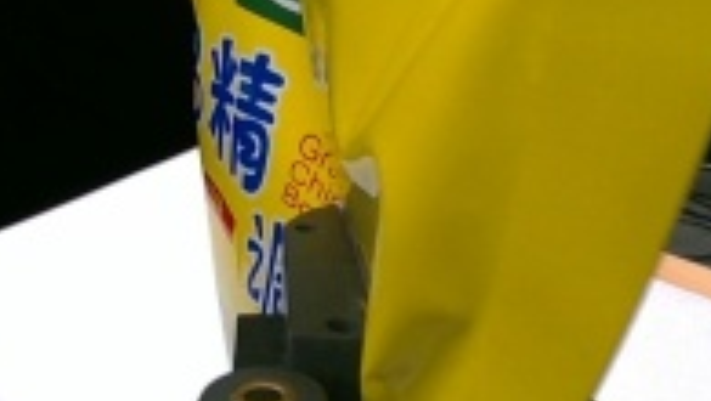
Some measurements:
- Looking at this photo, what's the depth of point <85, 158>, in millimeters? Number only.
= 1061
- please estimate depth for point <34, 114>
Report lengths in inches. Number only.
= 39.2
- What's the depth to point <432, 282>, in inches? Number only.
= 2.5
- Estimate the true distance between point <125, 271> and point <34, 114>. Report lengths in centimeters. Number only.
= 56.7
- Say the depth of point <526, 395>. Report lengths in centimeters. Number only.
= 6.1
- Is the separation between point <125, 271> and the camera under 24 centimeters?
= No
